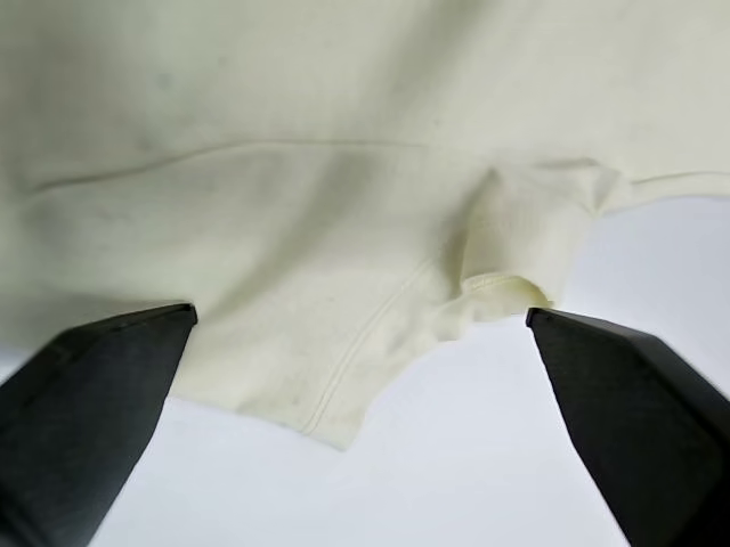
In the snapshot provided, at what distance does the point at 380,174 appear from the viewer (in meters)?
0.099

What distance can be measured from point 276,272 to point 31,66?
0.070m

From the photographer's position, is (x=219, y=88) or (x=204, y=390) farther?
(x=204, y=390)

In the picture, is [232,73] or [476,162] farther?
[476,162]

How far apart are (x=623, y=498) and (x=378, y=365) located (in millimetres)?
75

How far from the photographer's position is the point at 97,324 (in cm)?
6.8

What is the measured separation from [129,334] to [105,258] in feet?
0.092

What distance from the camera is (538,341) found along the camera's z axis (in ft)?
0.318

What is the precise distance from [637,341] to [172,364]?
0.100 meters

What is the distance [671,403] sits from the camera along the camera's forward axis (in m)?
0.054

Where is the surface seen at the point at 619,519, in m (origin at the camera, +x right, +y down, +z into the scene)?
(0.048, 0.043, 0.064)

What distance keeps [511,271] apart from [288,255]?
0.069 m

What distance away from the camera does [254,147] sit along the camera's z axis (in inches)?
3.52

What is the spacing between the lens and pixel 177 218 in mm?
90

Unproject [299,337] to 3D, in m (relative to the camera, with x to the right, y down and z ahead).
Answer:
(-0.021, 0.015, 0.112)

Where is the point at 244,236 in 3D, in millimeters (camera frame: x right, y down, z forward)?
(-34, -16, 98)

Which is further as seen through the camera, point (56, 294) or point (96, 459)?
point (56, 294)

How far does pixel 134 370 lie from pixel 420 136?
0.094 m

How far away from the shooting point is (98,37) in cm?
7.3

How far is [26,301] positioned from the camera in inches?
3.32

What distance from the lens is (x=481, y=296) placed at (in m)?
0.117
